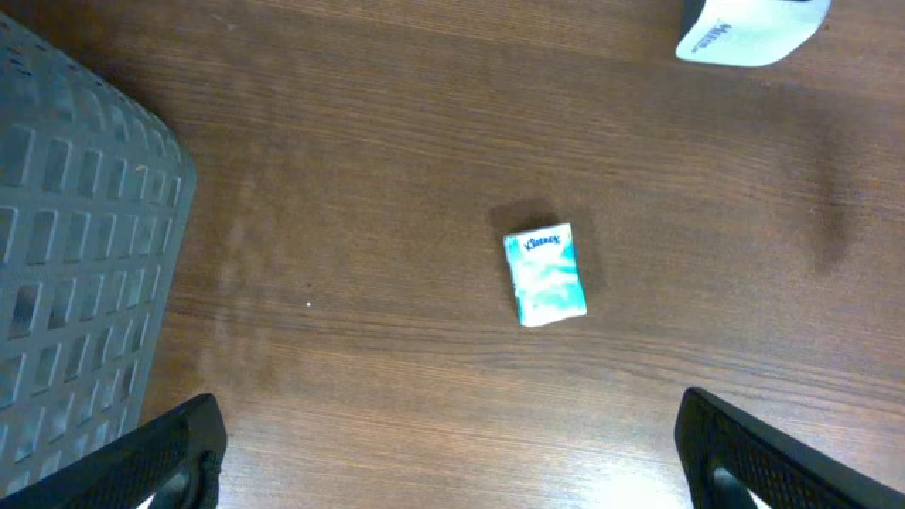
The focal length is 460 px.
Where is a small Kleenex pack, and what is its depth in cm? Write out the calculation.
Pixel: (545, 276)
Endpoints: (536, 229), (554, 321)
Size in the image = sqrt((554 - 536)^2 + (321 - 229)^2) = 94 px
True size: about 7.4 cm
Distance from the camera = focal length * true size / size in the image = 460 * 7.4 / 94 = 36.2 cm
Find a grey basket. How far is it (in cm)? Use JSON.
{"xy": [71, 241], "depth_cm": 24.0}
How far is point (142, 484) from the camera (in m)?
0.071
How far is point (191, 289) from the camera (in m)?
0.385
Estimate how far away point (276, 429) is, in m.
0.388
